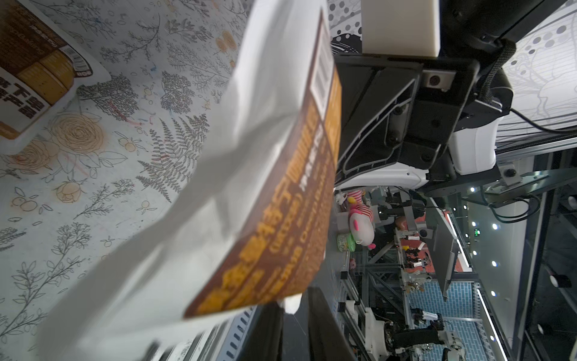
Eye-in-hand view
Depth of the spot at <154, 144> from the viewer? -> 27.0 cm.
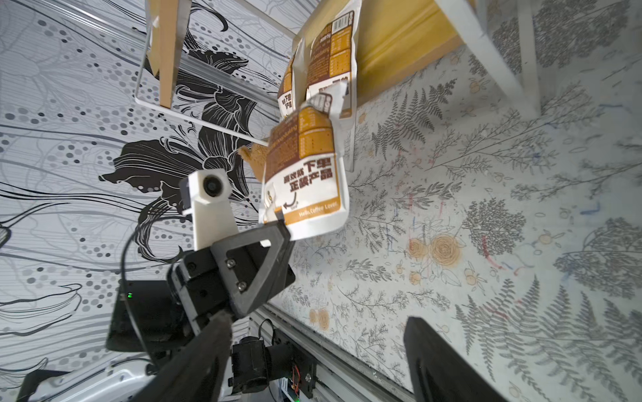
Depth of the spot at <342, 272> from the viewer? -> 45.2 cm.
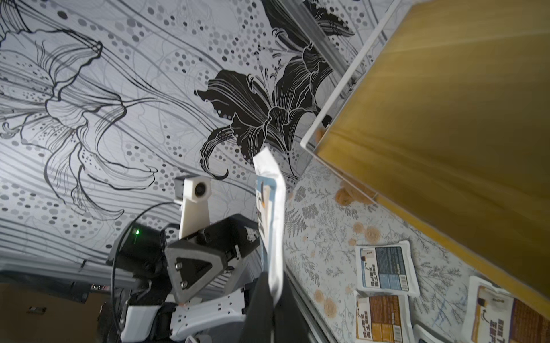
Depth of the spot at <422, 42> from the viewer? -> 19.0 cm.
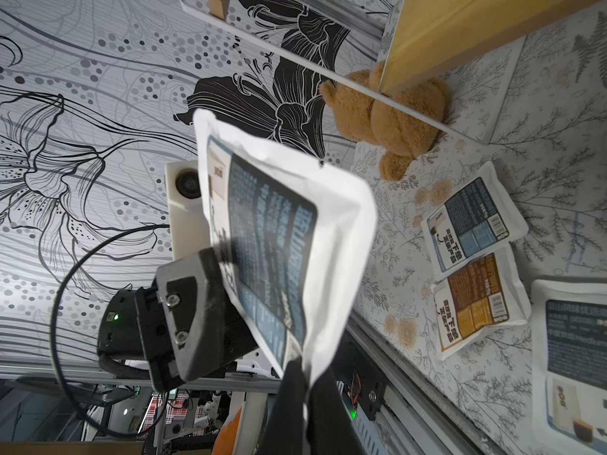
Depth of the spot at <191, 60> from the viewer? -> 64.6 cm.
